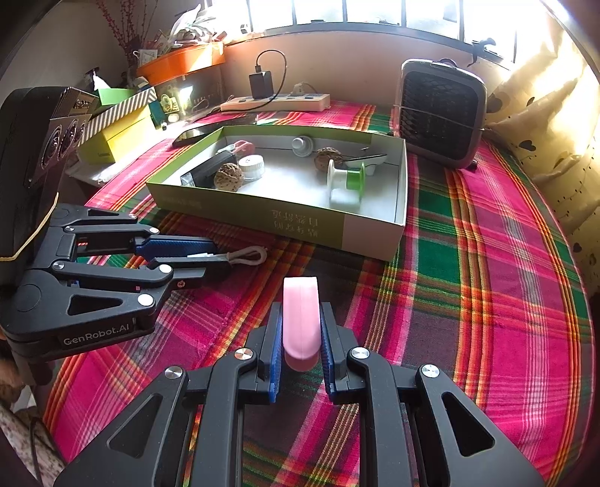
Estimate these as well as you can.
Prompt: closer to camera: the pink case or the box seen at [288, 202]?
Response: It's the pink case.

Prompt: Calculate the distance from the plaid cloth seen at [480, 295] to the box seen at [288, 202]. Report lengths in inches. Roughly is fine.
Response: Approximately 6 in.

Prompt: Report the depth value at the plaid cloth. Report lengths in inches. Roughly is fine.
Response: It's about 5 in away.

